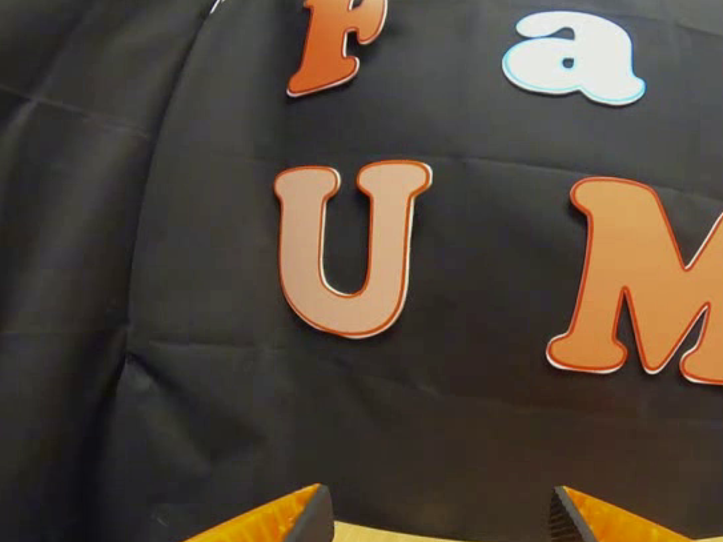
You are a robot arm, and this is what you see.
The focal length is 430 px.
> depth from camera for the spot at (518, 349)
roughly 22.9 in
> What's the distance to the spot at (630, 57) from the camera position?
roughly 20.5 in
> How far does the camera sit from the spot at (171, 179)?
roughly 28.6 in
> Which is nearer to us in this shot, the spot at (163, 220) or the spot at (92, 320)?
the spot at (92, 320)
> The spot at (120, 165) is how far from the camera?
roughly 26.6 in
